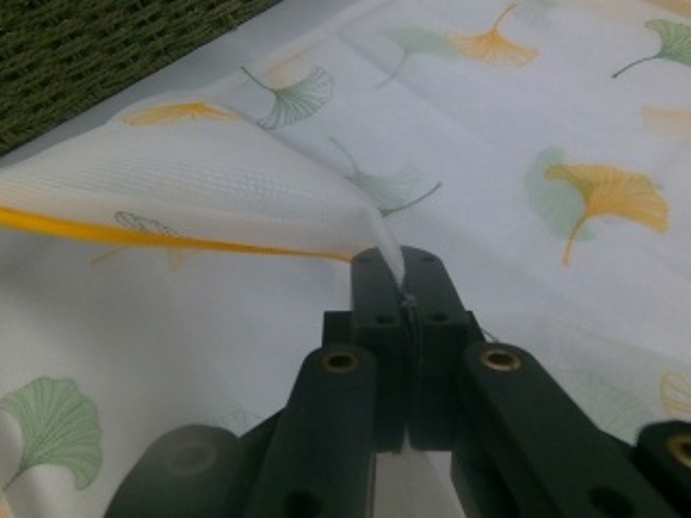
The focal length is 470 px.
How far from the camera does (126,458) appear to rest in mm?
169

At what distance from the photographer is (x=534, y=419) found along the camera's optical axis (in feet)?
0.19

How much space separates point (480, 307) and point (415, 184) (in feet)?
0.23

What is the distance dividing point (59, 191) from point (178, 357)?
76 millimetres

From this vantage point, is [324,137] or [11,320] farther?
[324,137]

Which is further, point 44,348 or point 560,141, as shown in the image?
point 560,141

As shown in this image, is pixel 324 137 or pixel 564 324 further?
pixel 324 137

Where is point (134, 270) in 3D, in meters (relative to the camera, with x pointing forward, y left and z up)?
(0.214, 0.095, -0.005)

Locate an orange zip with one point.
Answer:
(113, 229)

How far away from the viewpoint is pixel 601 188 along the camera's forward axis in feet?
0.71

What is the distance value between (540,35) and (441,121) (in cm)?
9.6

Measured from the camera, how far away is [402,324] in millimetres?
83

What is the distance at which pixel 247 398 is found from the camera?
17.7 centimetres

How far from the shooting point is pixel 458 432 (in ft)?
0.25

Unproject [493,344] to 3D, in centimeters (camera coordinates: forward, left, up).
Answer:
(7.5, -2.4, -1.4)

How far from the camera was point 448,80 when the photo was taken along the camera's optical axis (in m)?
0.26

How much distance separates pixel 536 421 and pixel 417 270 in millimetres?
49

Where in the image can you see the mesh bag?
(594, 130)

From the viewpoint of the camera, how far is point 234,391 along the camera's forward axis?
7.04 inches
